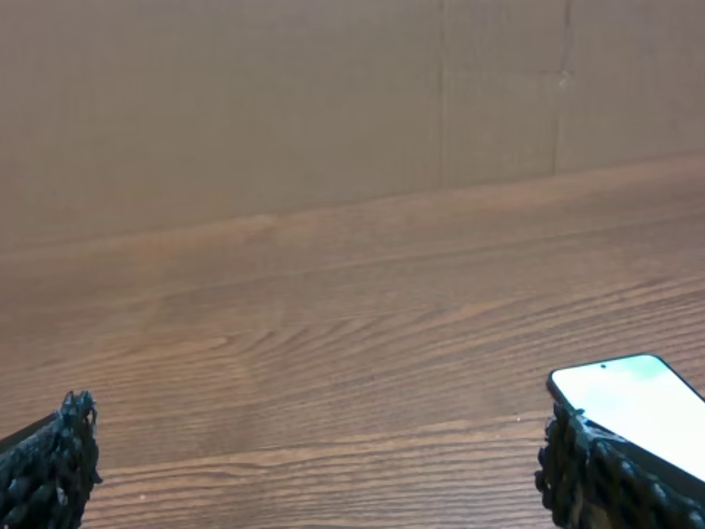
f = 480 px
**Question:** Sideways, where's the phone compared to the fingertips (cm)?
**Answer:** 18.6cm to the right to line up with the phone.

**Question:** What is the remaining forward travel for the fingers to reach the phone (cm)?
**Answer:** The phone: 15.4cm.

